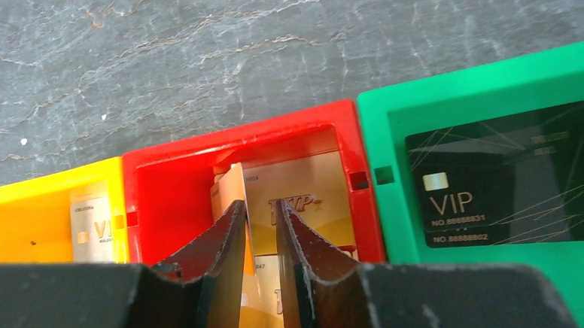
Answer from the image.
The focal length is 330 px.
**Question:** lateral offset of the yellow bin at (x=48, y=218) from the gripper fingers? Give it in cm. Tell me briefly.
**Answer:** Best guess: 15.6 cm left.

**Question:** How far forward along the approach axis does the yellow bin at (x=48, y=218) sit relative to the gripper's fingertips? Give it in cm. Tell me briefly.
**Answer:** The yellow bin at (x=48, y=218) is 4.0 cm ahead.

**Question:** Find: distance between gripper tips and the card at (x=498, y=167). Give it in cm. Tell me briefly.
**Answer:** Looks like 12.6 cm.

